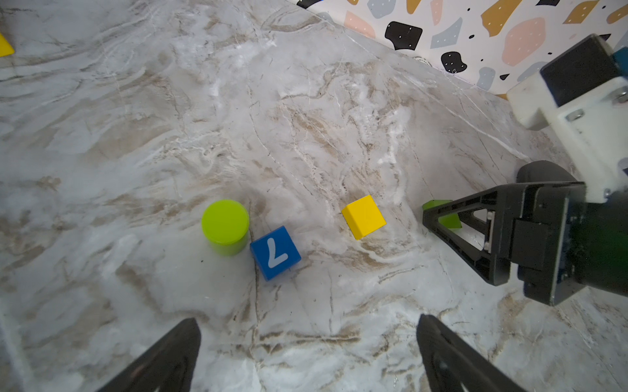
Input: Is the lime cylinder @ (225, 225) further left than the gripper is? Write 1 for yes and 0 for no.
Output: 1
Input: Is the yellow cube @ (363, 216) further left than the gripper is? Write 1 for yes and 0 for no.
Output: 0
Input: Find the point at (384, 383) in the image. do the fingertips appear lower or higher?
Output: In the image, the fingertips appear higher than the point at (384, 383).
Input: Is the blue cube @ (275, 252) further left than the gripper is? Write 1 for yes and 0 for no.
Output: 1
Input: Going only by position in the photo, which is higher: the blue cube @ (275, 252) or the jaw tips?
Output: The blue cube @ (275, 252) is higher in the photo.
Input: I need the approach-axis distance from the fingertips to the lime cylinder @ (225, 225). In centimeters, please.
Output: 6.4 cm ahead.
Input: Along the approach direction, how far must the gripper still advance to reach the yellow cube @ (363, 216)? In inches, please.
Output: 4.5 in in the pointing direction.
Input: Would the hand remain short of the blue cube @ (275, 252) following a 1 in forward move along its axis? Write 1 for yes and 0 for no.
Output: 1
